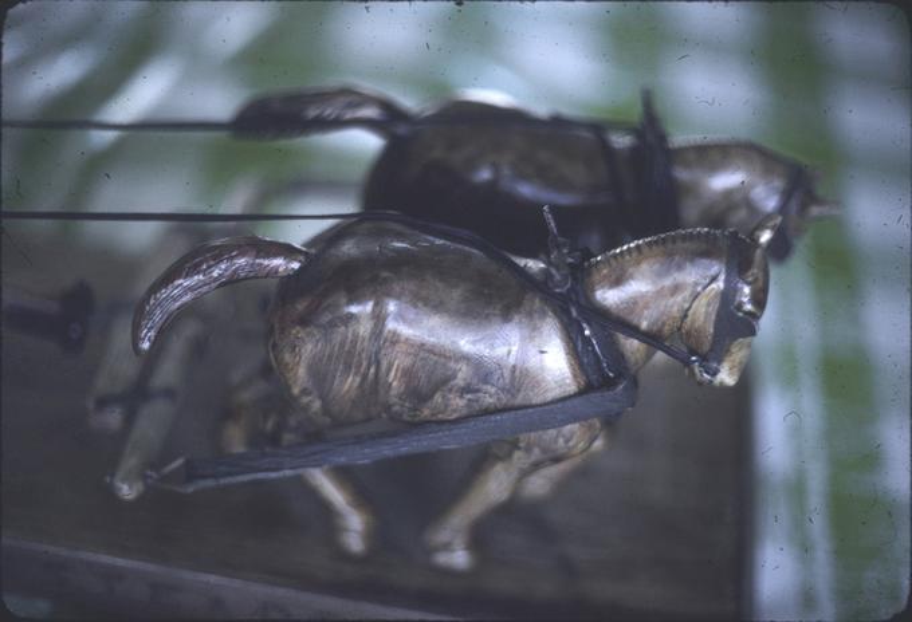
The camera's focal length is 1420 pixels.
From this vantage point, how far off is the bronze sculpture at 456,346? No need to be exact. It's roughly 431 millimetres from the lens.
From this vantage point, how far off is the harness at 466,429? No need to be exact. It's roughly 431 millimetres from the lens.
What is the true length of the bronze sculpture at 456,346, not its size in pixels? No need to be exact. Looks like 188 millimetres.
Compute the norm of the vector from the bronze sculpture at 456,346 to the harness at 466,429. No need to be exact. Straight line: 25 millimetres.
